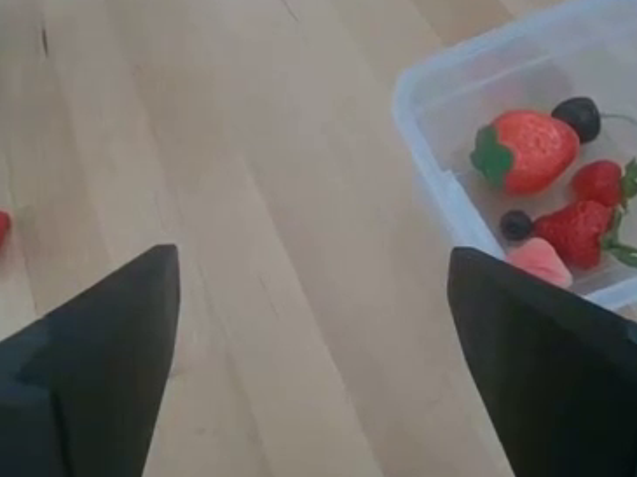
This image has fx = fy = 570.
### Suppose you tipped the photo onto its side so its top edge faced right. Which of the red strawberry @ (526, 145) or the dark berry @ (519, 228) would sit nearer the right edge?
the red strawberry

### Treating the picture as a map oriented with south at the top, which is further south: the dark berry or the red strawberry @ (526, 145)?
the red strawberry

